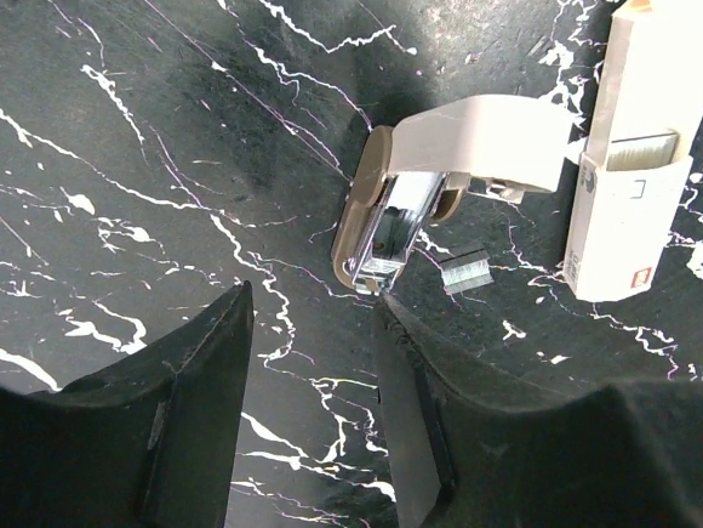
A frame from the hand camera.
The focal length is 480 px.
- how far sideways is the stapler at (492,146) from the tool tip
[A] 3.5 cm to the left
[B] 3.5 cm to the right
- B
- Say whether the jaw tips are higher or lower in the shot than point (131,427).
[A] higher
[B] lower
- A
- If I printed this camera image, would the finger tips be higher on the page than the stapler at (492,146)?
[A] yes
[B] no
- B
